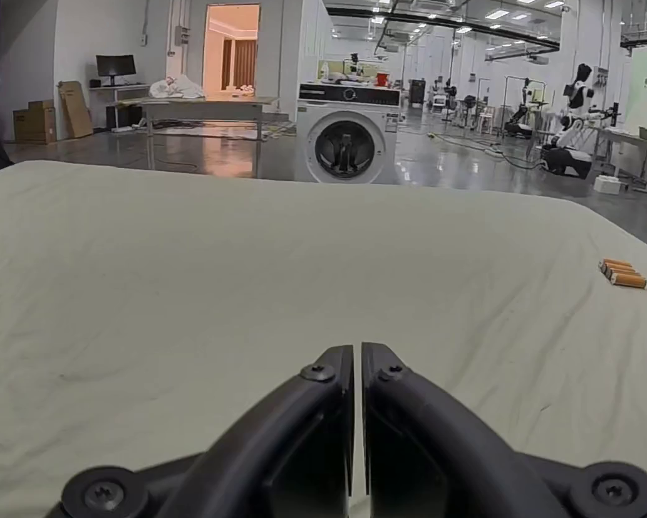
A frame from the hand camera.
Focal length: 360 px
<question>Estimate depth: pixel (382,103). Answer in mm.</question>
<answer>1842 millimeters</answer>
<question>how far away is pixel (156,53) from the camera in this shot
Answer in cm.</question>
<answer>542.0 centimeters</answer>
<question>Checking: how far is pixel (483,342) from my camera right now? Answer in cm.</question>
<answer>40.2 centimeters</answer>
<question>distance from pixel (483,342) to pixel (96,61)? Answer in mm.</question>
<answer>6368 millimeters</answer>
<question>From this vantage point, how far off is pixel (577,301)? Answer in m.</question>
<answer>0.463 meters</answer>
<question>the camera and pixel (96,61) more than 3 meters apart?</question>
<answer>yes</answer>
